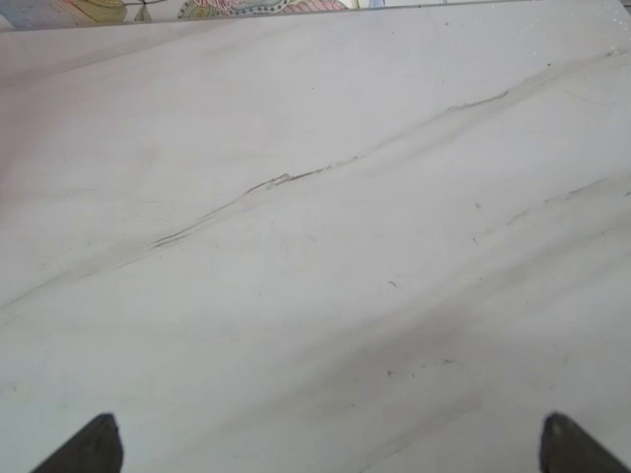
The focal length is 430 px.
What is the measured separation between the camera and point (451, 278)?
23.1 cm

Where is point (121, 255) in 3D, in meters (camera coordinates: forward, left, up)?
(0.265, 0.117, -0.010)

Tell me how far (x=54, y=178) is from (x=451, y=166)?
281 millimetres

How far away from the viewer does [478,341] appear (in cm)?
21.1

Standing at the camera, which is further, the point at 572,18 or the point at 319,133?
the point at 572,18

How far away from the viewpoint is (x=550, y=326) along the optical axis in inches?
8.29

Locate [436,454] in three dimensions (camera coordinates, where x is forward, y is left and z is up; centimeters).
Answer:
(18.7, -5.1, -8.5)

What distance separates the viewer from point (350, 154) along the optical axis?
29.3 centimetres

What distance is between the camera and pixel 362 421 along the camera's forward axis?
0.198m

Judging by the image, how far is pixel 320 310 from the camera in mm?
230

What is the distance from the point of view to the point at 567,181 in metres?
0.257

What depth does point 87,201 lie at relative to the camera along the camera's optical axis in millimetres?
295

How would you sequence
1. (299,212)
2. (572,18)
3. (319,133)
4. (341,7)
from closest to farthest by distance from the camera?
(299,212) → (319,133) → (572,18) → (341,7)

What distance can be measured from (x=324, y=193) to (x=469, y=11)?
0.247 meters

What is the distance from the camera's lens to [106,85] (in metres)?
0.377

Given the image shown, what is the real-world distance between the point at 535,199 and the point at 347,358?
14.5cm

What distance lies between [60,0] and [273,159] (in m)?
0.383

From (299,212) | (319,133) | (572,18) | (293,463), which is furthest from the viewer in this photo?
(572,18)

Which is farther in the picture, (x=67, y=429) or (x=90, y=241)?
(x=90, y=241)

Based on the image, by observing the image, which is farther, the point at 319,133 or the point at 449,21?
the point at 449,21

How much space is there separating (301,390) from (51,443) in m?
0.116

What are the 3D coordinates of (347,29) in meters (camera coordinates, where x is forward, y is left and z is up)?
(0.389, -0.031, 0.184)

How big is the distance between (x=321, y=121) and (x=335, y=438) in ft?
0.672
